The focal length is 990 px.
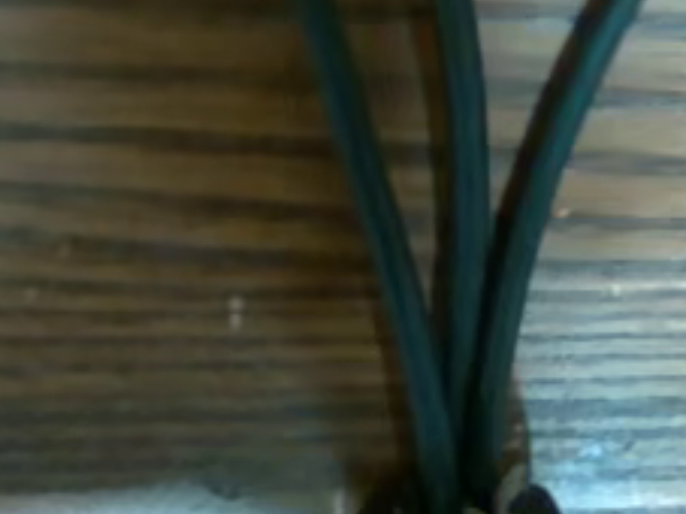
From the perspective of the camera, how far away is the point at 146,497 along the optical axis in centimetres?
9.8

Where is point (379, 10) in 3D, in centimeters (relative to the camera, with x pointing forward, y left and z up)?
(7.9, -0.3, 2.0)

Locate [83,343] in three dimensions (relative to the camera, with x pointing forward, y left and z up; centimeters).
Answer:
(9.1, 2.2, -0.7)

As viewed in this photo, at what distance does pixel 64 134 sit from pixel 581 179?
0.044m

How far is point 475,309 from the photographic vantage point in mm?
89

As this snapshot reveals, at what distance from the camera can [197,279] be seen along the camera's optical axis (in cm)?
8.9

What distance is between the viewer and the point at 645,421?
95 mm

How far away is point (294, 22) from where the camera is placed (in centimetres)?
8.0

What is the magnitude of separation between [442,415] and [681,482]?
2.7 centimetres

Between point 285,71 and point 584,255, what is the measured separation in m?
0.031

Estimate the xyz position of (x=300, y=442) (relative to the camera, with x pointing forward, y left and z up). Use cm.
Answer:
(9.6, 0.4, -1.7)

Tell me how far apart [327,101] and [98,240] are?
0.91 inches

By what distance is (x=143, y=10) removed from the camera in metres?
0.080

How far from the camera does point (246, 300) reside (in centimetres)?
9.0

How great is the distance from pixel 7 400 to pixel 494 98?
0.167 ft

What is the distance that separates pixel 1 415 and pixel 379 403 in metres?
0.034

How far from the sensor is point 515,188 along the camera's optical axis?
85 millimetres

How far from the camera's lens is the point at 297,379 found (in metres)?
0.093
